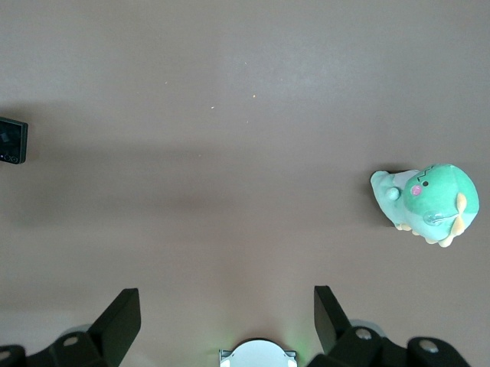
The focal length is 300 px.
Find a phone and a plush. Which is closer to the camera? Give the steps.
Phone: pixel (13, 141), depth ~ 57.2 cm
Plush: pixel (426, 203), depth ~ 45.5 cm
Depths: 45.5 < 57.2
Closer: plush
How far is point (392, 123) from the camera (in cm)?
57.9
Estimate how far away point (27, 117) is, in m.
0.573
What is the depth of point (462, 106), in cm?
57.0
